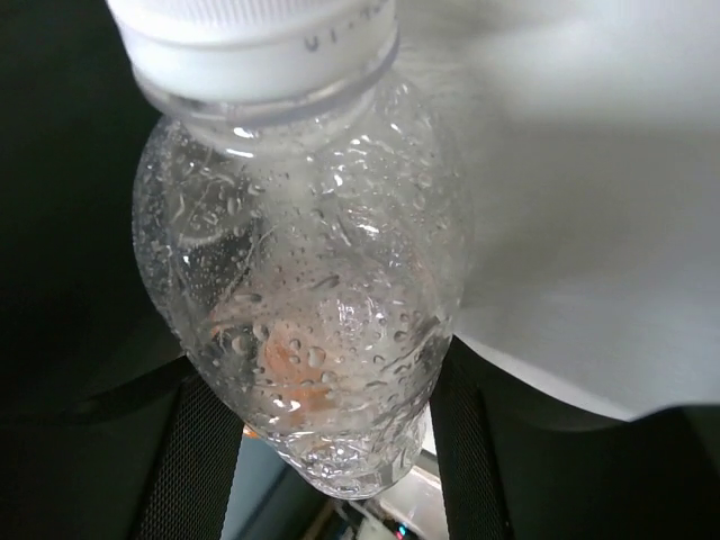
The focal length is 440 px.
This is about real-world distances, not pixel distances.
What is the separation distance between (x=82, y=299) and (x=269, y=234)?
0.078 metres

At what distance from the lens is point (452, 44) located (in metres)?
0.071

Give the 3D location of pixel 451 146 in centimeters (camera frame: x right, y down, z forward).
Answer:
(1.8, -2.5, 8.4)

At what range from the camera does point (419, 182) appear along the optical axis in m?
0.087

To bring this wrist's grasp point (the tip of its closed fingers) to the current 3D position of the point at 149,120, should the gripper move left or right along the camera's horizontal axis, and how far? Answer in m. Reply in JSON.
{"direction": "left", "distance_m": 0.055}

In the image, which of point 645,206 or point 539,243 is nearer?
point 645,206

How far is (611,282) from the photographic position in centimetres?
8.9

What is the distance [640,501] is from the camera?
0.030 metres

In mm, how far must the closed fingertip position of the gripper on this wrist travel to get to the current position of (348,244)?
73

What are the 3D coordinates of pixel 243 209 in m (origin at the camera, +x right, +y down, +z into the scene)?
(-0.021, -0.012, 0.079)

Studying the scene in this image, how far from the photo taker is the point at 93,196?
11.9cm

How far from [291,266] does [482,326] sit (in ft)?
0.242

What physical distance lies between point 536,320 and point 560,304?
1.1 cm

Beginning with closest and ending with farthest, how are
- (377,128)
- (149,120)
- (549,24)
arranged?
(549,24) → (377,128) → (149,120)

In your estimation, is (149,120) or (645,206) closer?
(645,206)

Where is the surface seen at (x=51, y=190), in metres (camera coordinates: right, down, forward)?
(-0.079, -0.022, 0.112)

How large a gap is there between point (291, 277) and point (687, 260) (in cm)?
6.9

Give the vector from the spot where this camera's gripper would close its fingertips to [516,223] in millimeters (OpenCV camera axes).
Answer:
(39, -28, -57)

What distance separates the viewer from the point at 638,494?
0.098ft

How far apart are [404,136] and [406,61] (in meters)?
0.013

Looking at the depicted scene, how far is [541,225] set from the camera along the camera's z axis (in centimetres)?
8.9

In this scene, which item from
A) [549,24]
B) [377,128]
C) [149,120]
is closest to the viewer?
[549,24]

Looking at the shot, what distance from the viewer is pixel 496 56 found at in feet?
0.225

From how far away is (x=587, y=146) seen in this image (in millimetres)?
71

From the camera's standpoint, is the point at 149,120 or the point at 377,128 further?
the point at 149,120

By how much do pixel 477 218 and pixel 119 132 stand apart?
0.329 ft
